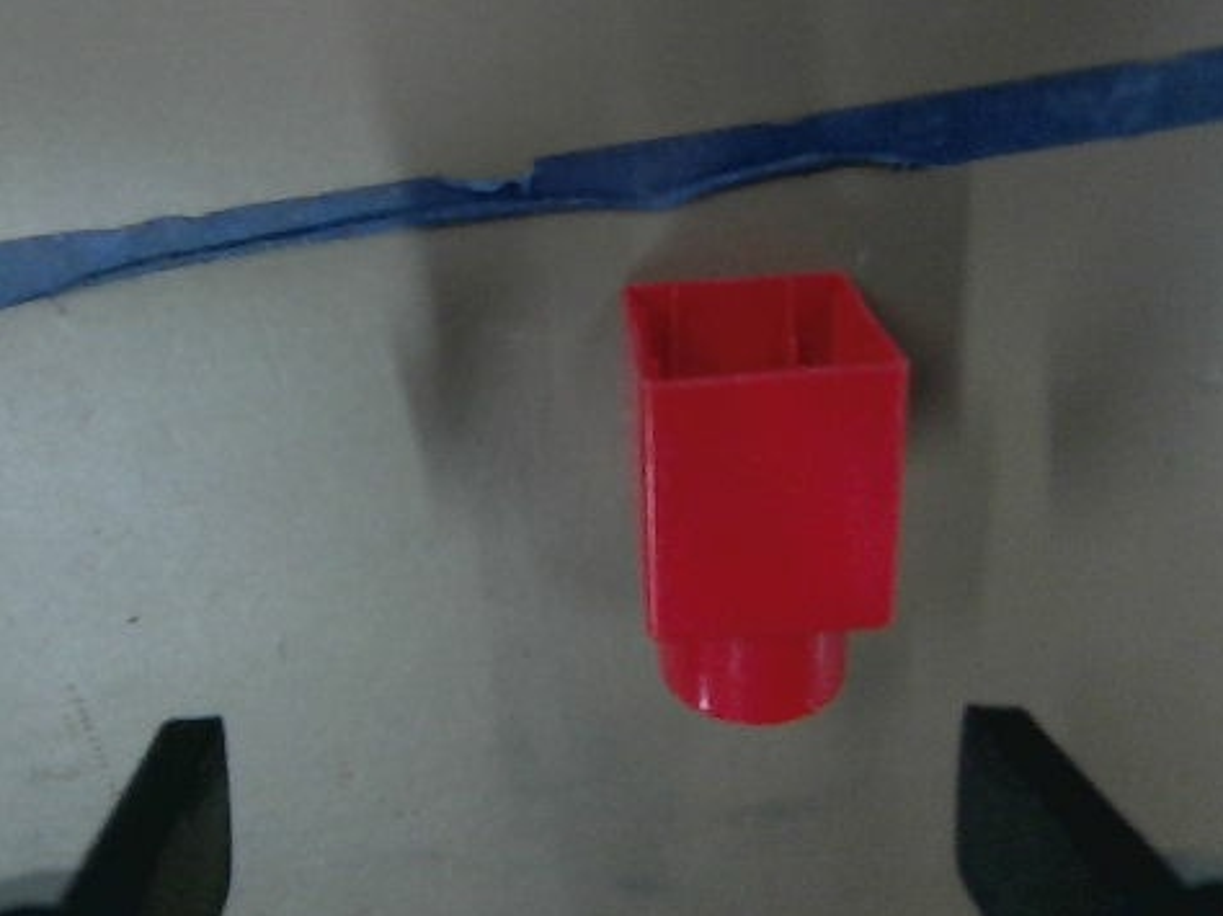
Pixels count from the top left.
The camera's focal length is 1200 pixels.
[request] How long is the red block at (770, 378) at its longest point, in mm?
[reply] 59 millimetres
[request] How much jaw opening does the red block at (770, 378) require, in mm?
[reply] 31 millimetres
